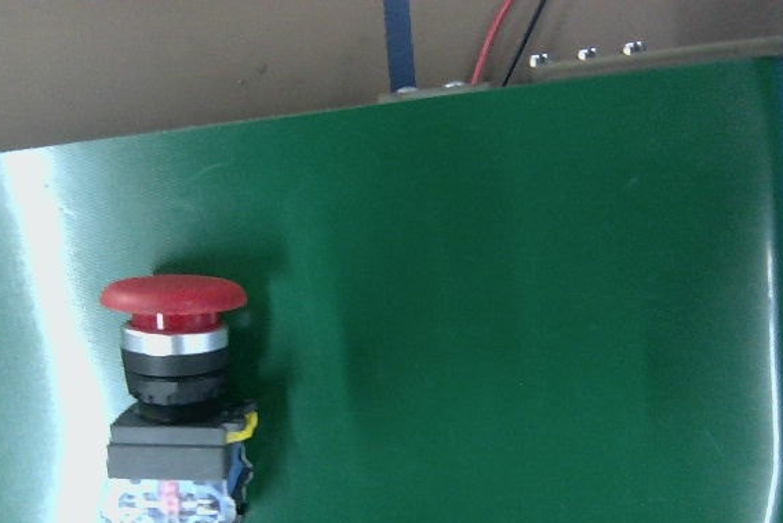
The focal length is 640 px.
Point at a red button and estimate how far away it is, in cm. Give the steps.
Pixel: (166, 302)
Endpoints: (102, 304), (244, 304)
Apparent size = 244 − 102 = 142 px
Actual size ≈ 3.8 cm
Depth = focal length × actual size ÷ apparent size = 640 × 3.8 ÷ 142 = 17.1 cm
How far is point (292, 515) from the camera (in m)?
0.207
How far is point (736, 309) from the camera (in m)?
0.198
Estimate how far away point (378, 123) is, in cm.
18.8
